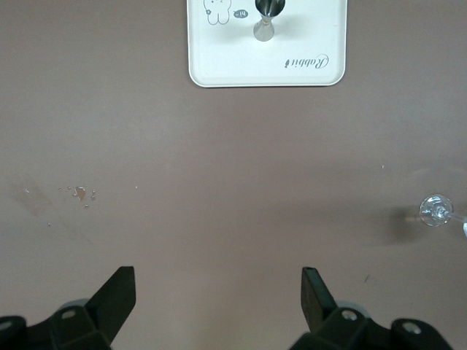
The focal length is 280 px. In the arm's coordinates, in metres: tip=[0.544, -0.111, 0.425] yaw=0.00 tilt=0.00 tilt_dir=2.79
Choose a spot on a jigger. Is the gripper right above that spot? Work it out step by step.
Jigger: pixel (270, 14)
Where the gripper would land: (232, 190)
Error right in the image ≈ 0.069 m
Error up in the image ≈ 0.300 m
Image right, in the arm's axes = (cos(yaw), sin(yaw)) = (cos(0.00), sin(0.00)) = (1.000, 0.000)
Image up, in the arm's axes = (-sin(yaw), cos(yaw)) = (0.000, 1.000)
Move = error right * image right + error up * image up = 0.069 * (1.000, 0.000) + 0.300 * (0.000, 1.000) = (0.069, 0.300) m
New position = tip + move = (0.544, -0.111) + (0.069, 0.300) = (0.613, 0.189) m
Length of the move = sqrt(0.069^2 + 0.300^2) = 0.308 m
Lined up (within 0.02 m)? 0.308 >= 0.02, so no
